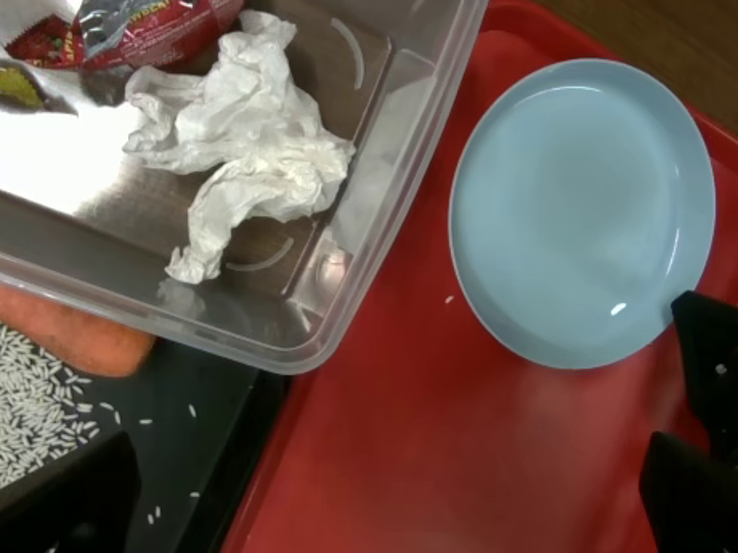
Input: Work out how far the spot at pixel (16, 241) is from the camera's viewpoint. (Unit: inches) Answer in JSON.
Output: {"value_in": 7.9}
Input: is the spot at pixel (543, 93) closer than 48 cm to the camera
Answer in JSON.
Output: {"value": true}
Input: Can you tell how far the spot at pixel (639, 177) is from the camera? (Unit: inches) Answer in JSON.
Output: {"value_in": 13.0}
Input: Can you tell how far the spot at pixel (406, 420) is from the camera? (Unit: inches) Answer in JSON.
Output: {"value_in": 12.5}
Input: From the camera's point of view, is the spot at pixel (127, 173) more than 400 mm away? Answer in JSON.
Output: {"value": false}
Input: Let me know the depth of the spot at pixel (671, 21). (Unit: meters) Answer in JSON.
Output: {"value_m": 0.326}
